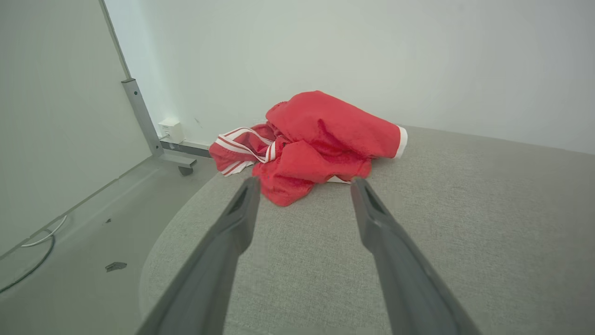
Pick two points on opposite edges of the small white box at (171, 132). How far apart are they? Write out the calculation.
Real size ~ 10.5 cm
Opposite edges: (167, 119), (174, 142)
Size in pixels = sqrt((174 - 167)**2 + (142 - 119)**2) = 24 px
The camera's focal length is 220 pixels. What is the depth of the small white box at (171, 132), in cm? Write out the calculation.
Distance from the camera = focal length * real size / size in pixels = 220 * 10.5 / 24 = 96.2 cm
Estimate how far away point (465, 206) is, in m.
0.285
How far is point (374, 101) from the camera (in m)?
0.673
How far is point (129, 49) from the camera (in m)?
0.755
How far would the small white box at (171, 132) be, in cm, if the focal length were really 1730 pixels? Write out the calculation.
Distance from the camera = focal length * real size / size in pixels = 1730 * 10.5 / 24 = 756.9 cm
